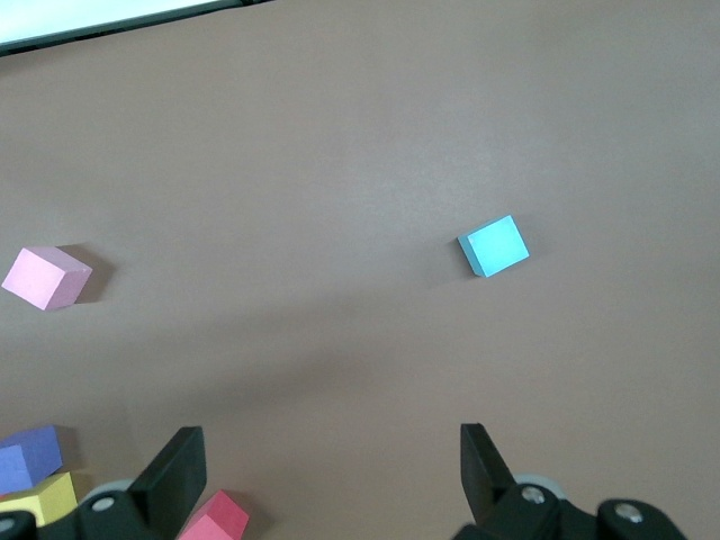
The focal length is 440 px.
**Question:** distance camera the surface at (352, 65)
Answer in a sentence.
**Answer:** That's 23.3 inches.

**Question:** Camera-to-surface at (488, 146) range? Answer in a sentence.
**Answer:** I'd estimate 23.5 inches.

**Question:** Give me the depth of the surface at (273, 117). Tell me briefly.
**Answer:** Close to 23.5 inches.

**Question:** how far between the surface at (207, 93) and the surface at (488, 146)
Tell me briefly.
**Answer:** Somewhere around 15.5 inches.

